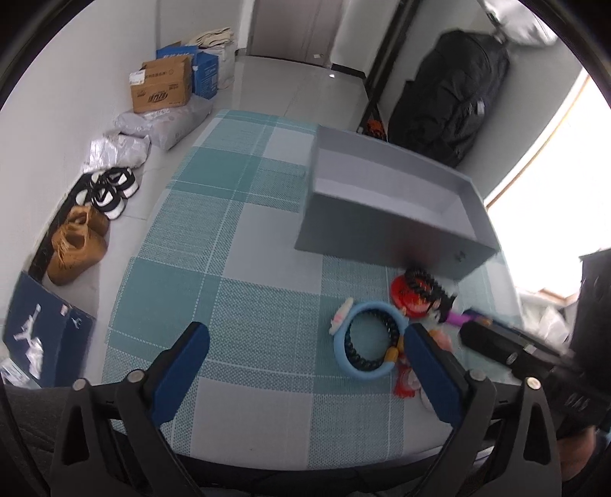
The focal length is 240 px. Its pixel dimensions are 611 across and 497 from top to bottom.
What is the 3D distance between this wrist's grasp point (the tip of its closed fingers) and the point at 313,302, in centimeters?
3.9

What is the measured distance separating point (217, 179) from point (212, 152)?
4.7 centimetres

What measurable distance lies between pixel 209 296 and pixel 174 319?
3.0 centimetres

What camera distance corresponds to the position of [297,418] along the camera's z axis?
4.92 inches

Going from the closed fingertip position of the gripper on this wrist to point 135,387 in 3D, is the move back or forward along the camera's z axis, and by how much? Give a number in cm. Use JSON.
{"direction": "back", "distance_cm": 7.7}

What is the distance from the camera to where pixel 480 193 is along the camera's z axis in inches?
16.20

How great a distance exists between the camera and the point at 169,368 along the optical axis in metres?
0.07

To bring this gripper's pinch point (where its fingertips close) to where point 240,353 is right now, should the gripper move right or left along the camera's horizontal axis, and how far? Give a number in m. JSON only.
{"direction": "left", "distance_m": 0.041}

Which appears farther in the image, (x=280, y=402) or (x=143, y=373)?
(x=280, y=402)

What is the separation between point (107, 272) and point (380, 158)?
73.7 cm

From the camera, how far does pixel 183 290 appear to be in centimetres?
14.9

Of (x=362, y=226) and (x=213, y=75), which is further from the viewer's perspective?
(x=213, y=75)

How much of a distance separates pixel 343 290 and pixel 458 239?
10.1cm

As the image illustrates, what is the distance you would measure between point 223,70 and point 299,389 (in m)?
1.59

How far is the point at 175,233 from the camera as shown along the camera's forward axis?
0.17m

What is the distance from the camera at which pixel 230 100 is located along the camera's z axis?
1.07m

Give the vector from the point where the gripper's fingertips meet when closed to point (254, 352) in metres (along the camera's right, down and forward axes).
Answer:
(-0.032, 0.024, 0.011)

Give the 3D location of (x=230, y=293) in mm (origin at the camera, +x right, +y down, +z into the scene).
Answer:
(-52, 22, 157)

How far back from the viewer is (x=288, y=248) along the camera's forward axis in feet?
0.61

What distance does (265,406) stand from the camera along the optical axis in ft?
0.41

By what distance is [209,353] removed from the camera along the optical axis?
134mm

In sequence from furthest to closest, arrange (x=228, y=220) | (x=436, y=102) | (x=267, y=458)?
(x=436, y=102) → (x=228, y=220) → (x=267, y=458)

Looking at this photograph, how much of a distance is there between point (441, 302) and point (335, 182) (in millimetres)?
159

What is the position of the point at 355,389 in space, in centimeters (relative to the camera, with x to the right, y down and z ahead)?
(3.5, 8.8, 14.2)

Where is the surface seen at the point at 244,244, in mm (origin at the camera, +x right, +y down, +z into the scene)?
(-47, -13, 179)

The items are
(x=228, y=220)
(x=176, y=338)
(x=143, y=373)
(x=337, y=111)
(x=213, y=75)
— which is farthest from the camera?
(x=337, y=111)

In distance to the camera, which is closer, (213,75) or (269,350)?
(269,350)
